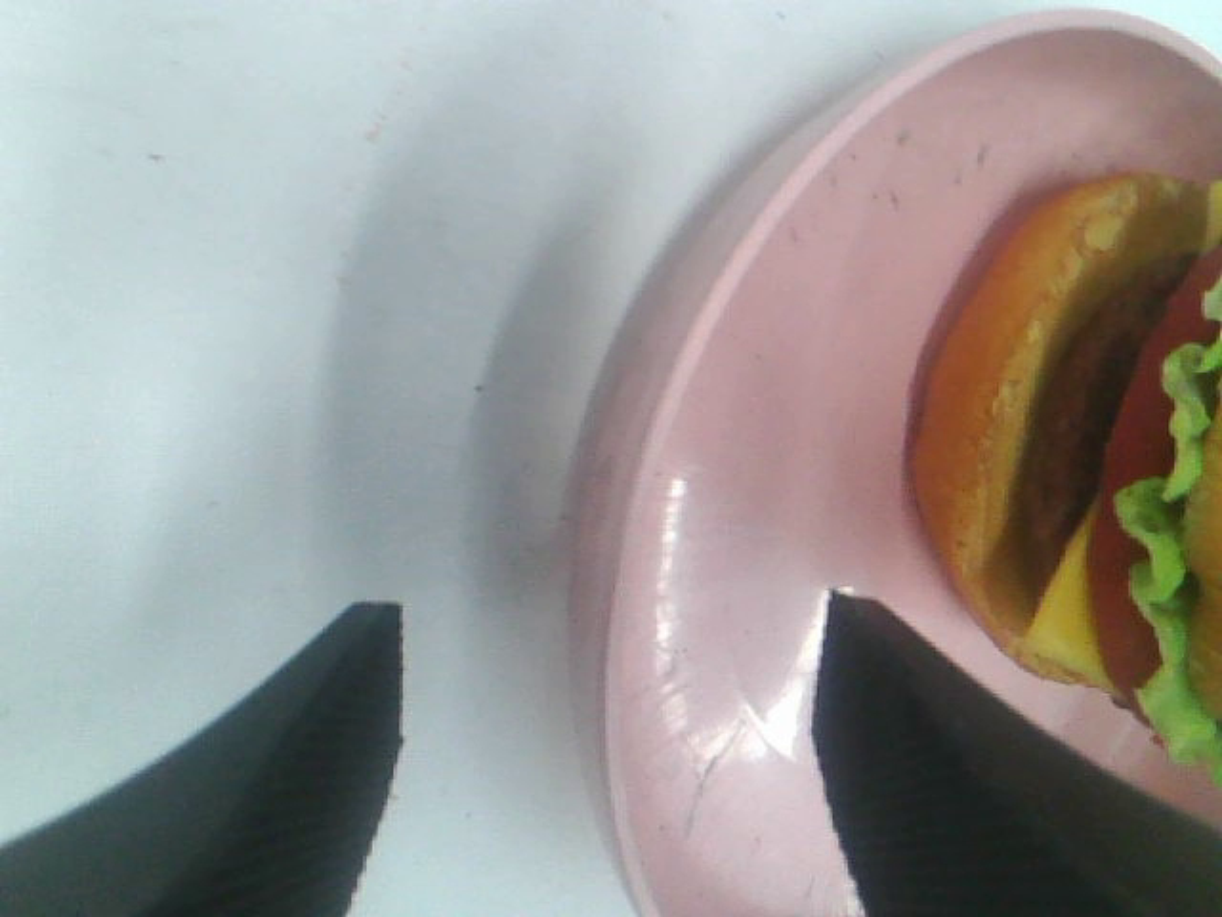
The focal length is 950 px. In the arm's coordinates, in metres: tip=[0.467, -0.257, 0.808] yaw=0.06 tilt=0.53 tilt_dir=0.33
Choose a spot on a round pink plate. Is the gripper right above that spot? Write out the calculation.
Round pink plate: pixel (764, 572)
Spot straight below the gripper: (465, 547)
Error right in the picture ≈ 0.060 m
Error up in the picture ≈ -0.014 m
Picture right, in the arm's axes = (cos(yaw), sin(yaw)) = (cos(0.06), sin(0.06)) = (0.998, 0.060)
Picture up, in the arm's axes = (-sin(yaw), cos(yaw)) = (-0.060, 0.998)
Move = error right × picture right + error up × picture up = 0.060 × (0.998, 0.060) + (-0.014) × (-0.060, 0.998) = (0.061, -0.010) m
Goal = tip + move = (0.467, -0.257) + (0.061, -0.010) = (0.528, -0.267) m
Distance to move = √(0.061² + (-0.010)²) = 0.062 m
Lined up (within 0.02 m)? 0.062 ≥ 0.02, so no
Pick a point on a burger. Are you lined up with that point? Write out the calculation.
Burger: pixel (1072, 440)
Spot straight below the gripper: (465, 547)
Error right in the picture ≈ 0.095 m
Error up in the picture ≈ 0.017 m
Picture right, in the arm's axes = (cos(yaw), sin(yaw)) = (cos(0.06), sin(0.06)) = (0.998, 0.060)
Picture up, in the arm's axes = (-sin(yaw), cos(yaw)) = (-0.060, 0.998)
Move = error right × picture right + error up × picture up = 0.095 × (0.998, 0.060) + 0.017 × (-0.060, 0.998) = (0.094, 0.023) m
Goal = tip + move = (0.467, -0.257) + (0.094, 0.023) = (0.561, -0.234) m
Distance to move = √(0.094² + 0.023²) = 0.097 m
Lined up (within 0.02 m)? 0.097 ≥ 0.02, so no
